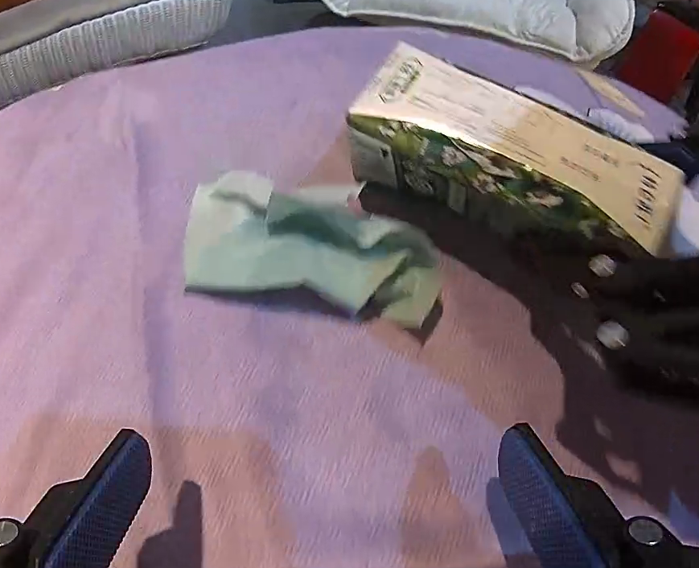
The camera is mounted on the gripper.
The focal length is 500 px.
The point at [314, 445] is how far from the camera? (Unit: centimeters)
~14.4 cm
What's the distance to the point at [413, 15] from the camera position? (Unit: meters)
~0.984 m
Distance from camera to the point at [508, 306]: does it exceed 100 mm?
yep
